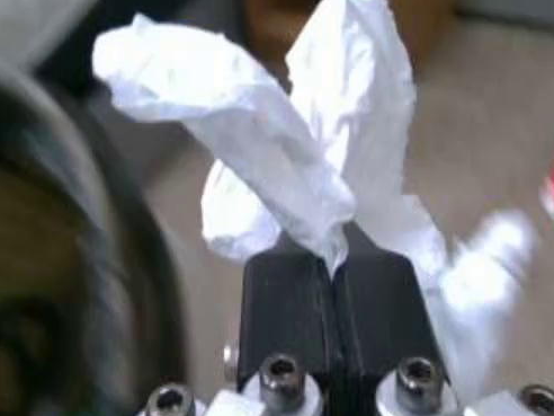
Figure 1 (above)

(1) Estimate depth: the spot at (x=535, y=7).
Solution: 1310 millimetres.
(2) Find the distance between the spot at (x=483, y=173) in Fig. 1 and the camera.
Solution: 1033 millimetres.
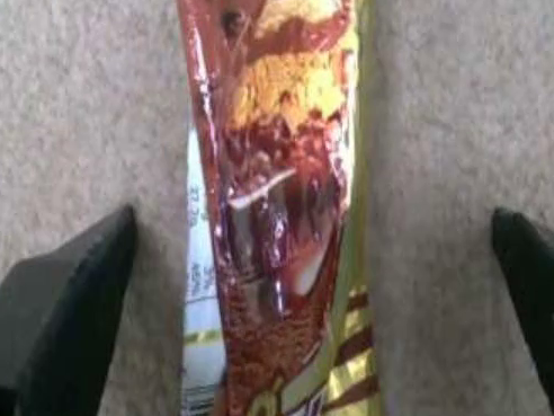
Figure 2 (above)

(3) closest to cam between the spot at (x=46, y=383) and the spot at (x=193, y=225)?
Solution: The spot at (x=46, y=383).
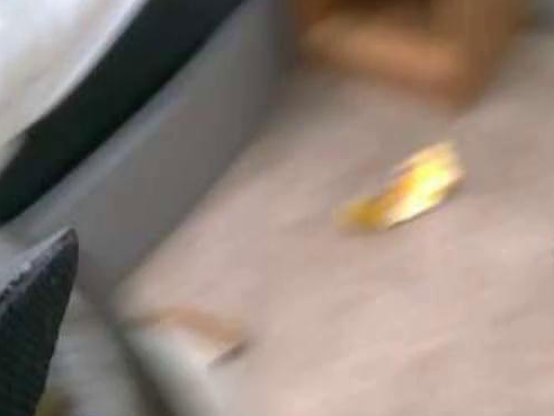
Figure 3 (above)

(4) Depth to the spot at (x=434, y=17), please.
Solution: 1275 millimetres.
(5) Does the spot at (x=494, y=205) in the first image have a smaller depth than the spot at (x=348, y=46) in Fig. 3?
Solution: Yes.
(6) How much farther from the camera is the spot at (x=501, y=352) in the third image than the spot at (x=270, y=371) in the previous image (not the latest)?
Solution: 671 millimetres.
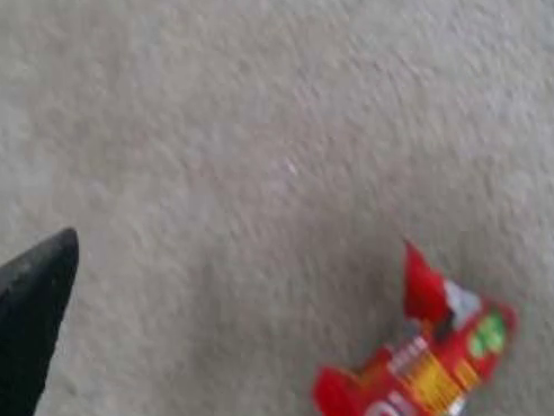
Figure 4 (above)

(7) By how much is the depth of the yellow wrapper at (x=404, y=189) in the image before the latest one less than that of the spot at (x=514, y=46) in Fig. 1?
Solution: 308 millimetres.
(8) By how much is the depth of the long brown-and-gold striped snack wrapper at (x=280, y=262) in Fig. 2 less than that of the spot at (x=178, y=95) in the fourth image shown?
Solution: 92 millimetres.
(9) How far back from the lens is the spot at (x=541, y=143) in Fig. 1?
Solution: 1061 millimetres.
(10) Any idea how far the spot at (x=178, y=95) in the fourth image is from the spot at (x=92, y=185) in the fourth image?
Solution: 38 millimetres.
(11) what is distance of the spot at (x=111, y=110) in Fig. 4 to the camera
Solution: 191 millimetres.
